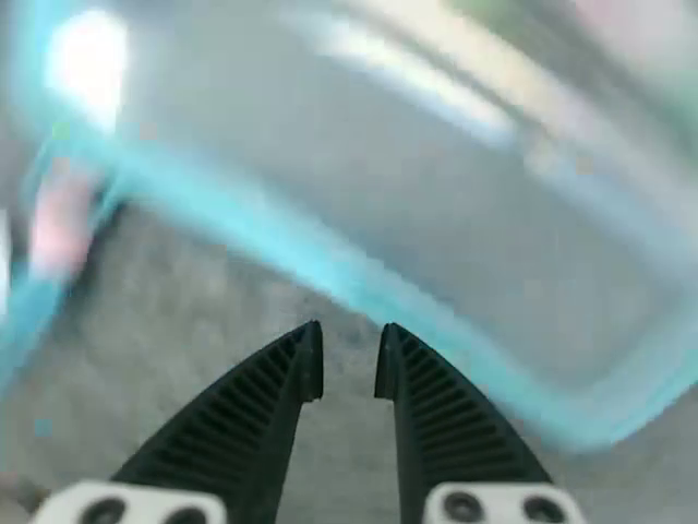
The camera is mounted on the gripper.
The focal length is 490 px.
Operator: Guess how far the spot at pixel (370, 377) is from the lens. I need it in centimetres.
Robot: ~17.0 centimetres
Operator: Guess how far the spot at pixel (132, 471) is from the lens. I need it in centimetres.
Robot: ~8.2 centimetres
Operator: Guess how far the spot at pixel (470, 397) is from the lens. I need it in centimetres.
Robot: ~10.2 centimetres
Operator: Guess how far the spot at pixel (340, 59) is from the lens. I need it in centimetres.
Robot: ~13.8 centimetres
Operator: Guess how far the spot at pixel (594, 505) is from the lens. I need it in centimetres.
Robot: ~19.6 centimetres
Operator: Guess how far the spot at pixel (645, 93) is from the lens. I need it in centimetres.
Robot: ~14.6 centimetres
